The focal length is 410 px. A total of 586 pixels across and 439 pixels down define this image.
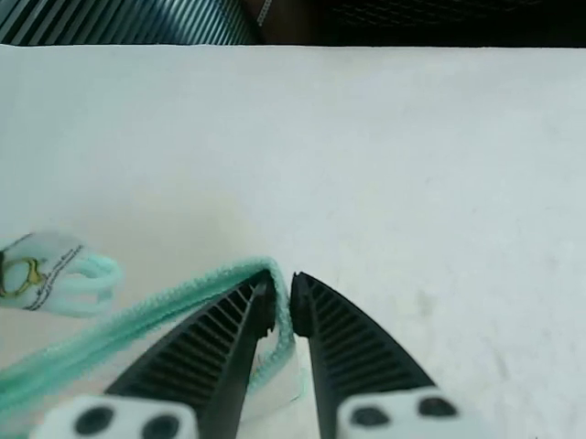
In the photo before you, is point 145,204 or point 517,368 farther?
point 145,204

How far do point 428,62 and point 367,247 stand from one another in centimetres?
16.7

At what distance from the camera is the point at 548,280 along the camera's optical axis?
10.82 inches

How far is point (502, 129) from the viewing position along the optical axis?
1.035 ft

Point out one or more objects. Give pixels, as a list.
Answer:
- pouch (129, 324)

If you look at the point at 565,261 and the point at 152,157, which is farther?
the point at 152,157

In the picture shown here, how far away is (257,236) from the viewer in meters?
0.33

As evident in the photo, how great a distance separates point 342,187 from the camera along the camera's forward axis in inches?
12.88

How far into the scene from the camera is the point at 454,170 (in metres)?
0.31

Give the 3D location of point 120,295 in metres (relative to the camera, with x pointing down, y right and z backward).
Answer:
(0.062, -0.147, -0.337)

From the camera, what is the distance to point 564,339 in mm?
261

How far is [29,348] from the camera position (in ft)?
1.11

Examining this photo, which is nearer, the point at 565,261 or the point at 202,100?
the point at 565,261

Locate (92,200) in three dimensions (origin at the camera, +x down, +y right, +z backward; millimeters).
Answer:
(-17, -190, -377)

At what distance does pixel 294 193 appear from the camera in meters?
0.33

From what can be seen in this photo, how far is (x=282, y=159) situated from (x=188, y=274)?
122mm

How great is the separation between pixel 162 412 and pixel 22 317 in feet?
1.14

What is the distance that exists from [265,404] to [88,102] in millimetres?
338
